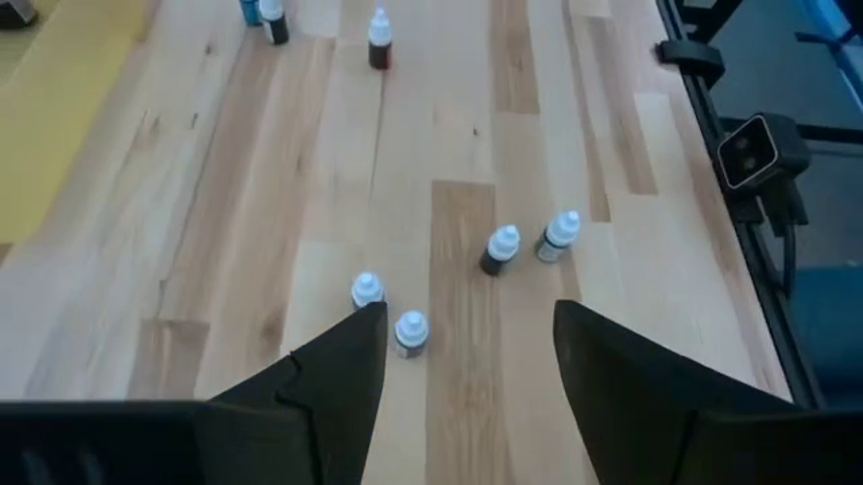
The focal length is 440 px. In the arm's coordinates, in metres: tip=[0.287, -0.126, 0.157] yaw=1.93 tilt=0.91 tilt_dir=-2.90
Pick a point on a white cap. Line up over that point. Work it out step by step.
White cap: pixel (411, 325)
Spot straight below the gripper: (413, 429)
Offset right in the image: about -0.006 m
Offset up in the image: about 0.045 m
Image right, in the arm's axes = (cos(yaw), sin(yaw)) = (cos(1.93), sin(1.93)) = (-0.352, 0.936)
Image up, in the arm's axes = (-sin(yaw), cos(yaw)) = (-0.936, -0.352)
Move = offset right * image right + offset up * image up = -0.006 * (-0.352, 0.936) + 0.045 * (-0.936, -0.352) = (-0.040, -0.021) m
New position = tip + move = (0.287, -0.126) + (-0.040, -0.021) = (0.247, -0.147) m
Length of the move = sqrt((-0.040)^2 + (-0.021)^2) = 0.045 m
Lined up already (within 0.02 m)? 0.045 >= 0.02, so no
